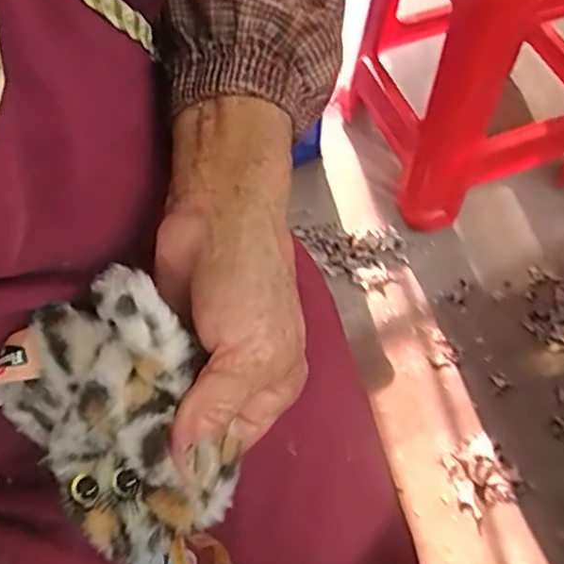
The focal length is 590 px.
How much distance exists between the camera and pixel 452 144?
3.268ft

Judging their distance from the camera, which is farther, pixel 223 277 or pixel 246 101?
pixel 246 101

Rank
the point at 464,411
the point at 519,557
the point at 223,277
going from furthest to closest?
the point at 464,411, the point at 519,557, the point at 223,277

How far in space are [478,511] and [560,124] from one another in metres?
0.66

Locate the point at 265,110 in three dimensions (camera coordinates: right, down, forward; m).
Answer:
(-0.007, -0.073, 0.256)

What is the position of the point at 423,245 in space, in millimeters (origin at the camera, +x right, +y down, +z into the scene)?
(266, -67, 1121)

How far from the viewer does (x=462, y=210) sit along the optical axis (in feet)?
3.69

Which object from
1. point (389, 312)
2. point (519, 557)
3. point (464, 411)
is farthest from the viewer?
point (389, 312)

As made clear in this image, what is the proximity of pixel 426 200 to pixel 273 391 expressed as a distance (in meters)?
0.90

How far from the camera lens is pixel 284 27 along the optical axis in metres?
0.26

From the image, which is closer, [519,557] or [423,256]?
[519,557]

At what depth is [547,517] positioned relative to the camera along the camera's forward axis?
0.88 m

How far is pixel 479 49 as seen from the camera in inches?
34.97

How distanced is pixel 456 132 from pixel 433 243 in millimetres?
224

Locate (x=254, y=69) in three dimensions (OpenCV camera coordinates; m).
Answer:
(-0.012, -0.092, 0.261)

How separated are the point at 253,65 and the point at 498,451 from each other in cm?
83.1

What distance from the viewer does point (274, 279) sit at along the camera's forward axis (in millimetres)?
226

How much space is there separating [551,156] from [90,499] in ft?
3.29

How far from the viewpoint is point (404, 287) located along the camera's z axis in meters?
1.08

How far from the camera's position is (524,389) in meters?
0.98

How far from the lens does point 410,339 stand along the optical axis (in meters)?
1.03

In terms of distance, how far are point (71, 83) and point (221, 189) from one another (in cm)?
6.6
